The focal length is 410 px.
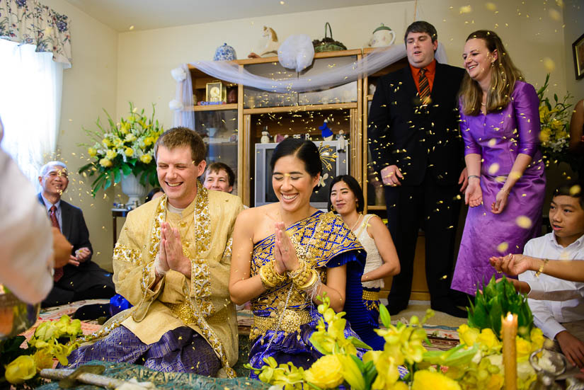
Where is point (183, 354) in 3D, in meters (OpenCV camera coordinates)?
(-0.43, 0.63, 1.63)

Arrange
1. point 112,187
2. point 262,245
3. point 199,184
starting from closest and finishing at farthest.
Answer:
point 262,245 < point 199,184 < point 112,187

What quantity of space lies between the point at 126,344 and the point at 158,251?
0.39m

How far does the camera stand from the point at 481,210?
2.65 m

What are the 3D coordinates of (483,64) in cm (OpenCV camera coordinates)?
(118, -80, 253)

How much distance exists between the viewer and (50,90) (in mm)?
4391

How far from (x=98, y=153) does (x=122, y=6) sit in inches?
70.5

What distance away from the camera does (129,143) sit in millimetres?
4645

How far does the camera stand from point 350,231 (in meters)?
1.66

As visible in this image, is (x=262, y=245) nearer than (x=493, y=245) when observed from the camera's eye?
Yes

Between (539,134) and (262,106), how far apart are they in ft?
9.68

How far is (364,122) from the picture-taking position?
14.3ft

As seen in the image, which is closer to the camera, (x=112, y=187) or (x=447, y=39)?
(x=447, y=39)

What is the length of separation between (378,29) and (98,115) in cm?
357

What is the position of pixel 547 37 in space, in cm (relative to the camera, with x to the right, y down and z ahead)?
(259, -159, 418)

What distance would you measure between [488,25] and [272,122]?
2561 mm

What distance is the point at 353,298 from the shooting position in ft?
5.51

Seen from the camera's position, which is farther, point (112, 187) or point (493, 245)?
point (112, 187)

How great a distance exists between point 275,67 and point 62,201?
2584mm

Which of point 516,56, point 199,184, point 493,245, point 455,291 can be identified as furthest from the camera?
point 516,56

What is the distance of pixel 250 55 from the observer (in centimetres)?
474

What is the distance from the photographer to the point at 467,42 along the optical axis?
2.56m

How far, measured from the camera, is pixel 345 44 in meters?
4.79
